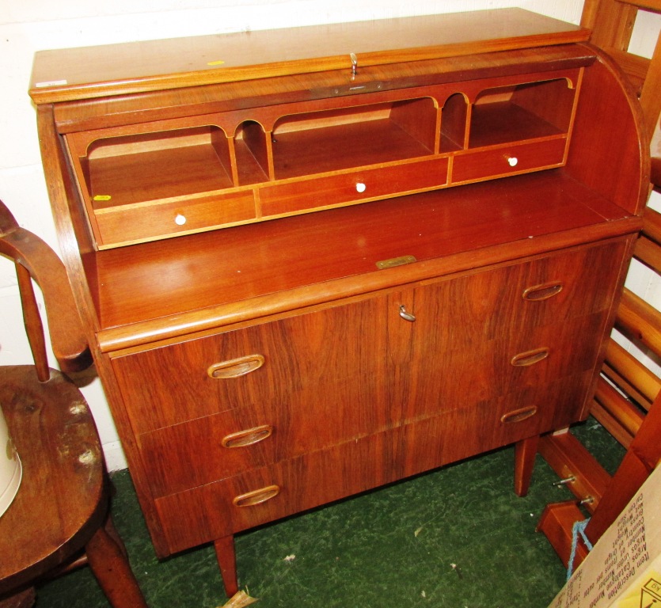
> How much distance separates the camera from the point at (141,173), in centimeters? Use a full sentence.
The point at (141,173) sits 147.6 cm from the camera.
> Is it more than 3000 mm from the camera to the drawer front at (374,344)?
no
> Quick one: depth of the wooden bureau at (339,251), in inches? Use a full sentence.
The estimated depth of the wooden bureau at (339,251) from the camera is 56.7 in.
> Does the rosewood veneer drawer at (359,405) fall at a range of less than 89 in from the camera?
yes
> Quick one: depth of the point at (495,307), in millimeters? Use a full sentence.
The point at (495,307) lies at roughly 1513 mm from the camera.
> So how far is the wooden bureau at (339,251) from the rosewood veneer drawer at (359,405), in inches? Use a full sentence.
Between the wooden bureau at (339,251) and the rosewood veneer drawer at (359,405), the distance is 10.7 in.
